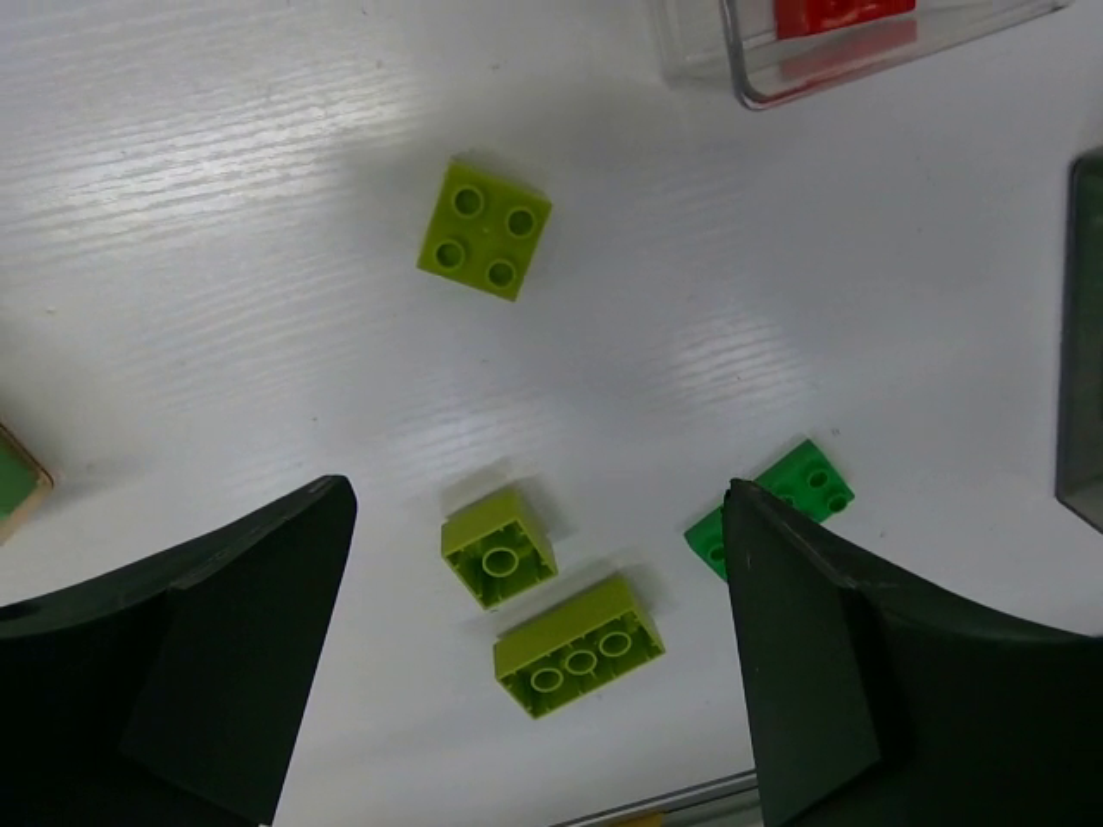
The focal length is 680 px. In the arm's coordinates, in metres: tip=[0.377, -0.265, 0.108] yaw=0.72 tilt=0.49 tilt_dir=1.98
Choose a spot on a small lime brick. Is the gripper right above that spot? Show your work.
Small lime brick: at (488, 219)
Where the gripper would land: (492, 359)
Gap right in the picture ≈ -0.001 m
Gap up in the picture ≈ 0.050 m
Picture right, in the arm's axes = (cos(yaw), sin(yaw)) = (cos(0.72), sin(0.72)) = (0.752, 0.659)
Picture up, in the arm's axes = (-sin(yaw), cos(yaw)) = (-0.659, 0.752)
Move = gap right × picture right + gap up × picture up = -0.001 × (0.752, 0.659) + 0.050 × (-0.659, 0.752) = (-0.034, 0.037) m
New position = tip + move = (0.377, -0.265) + (-0.034, 0.037) = (0.343, -0.228) m
Distance to move = √((-0.034)² + 0.037²) = 0.050 m
Lined up (within 0.02 m)? 0.050 ≥ 0.02, so no
